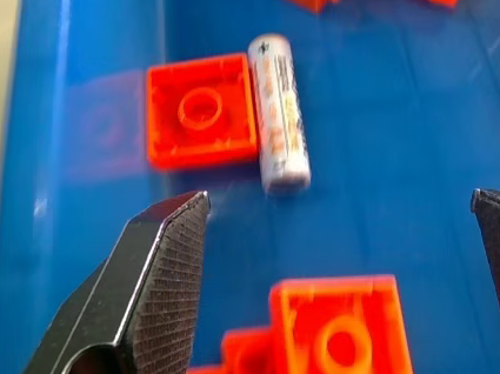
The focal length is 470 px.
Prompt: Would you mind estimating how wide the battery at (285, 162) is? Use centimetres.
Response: I'd say 1.3 cm.

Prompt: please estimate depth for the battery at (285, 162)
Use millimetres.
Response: That's 135 mm.

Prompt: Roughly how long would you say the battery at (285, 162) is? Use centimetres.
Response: I'd guess 5.2 cm.

